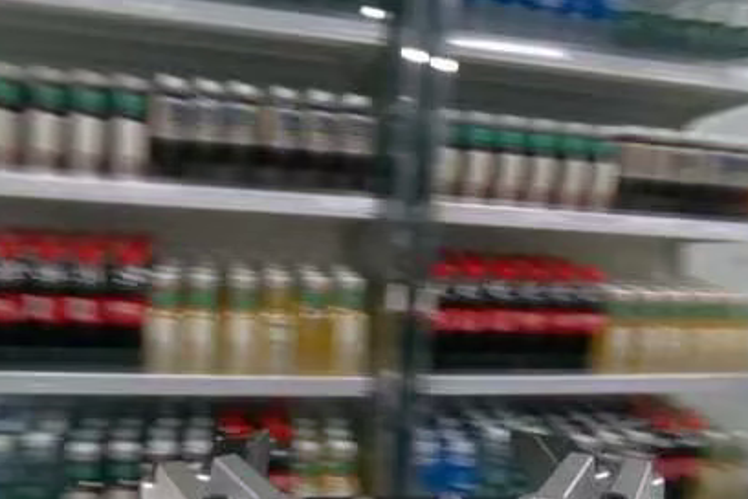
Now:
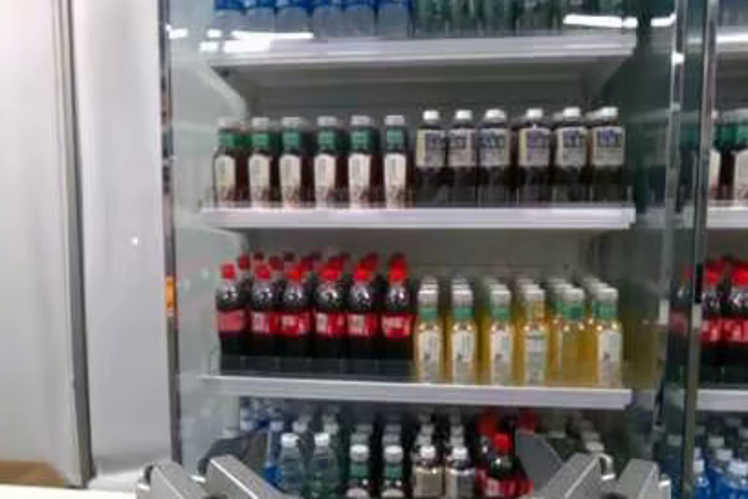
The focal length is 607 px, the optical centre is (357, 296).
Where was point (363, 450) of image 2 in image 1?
[89, 448]
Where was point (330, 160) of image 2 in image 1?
[55, 120]
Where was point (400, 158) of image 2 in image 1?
[138, 126]
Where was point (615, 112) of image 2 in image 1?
[359, 101]
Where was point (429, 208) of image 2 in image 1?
[170, 184]
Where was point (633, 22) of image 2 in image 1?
[384, 13]
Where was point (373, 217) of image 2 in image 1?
[105, 190]
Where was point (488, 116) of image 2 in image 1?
[237, 90]
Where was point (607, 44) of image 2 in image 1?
[356, 31]
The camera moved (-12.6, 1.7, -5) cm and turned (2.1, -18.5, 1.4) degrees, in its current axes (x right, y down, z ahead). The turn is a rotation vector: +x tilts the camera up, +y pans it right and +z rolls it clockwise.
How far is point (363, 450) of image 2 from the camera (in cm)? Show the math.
Match in image 1: (89, 448)
Lens distortion: small
Without the rotation = (89, 448) rotated by (-2.1, 18.5, -1.4) degrees = (303, 462)
Shift in x = 303 - 363 = -60 px
Pixels from centre = 303 - 357 = -54 px
Depth = (focal length * move right - pixels from centre * move ahead) / shift = (607 * (-12.6) - (-54) * (-5)) / (-60) = (-7648.2 - 270) / (-60) = -7918.2 / (-60) = 132.0 cm
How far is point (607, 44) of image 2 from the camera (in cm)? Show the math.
Match in image 1: (356, 31)
Lens distortion: small
Without the rotation = (356, 31) rotated by (-2.1, 18.5, -1.4) degrees = (551, 42)
Shift in x = 551 - 607 = -56 px
Pixels from centre = 551 - 357 = 194 px
Depth = (focal length * move right - pixels from centre * move ahead) / shift = (607 * (-12.6) - 194 * (-5)) / (-56) = (-7648.2 - (-970)) / (-56) = -6678.2 / (-56) = 119.3 cm
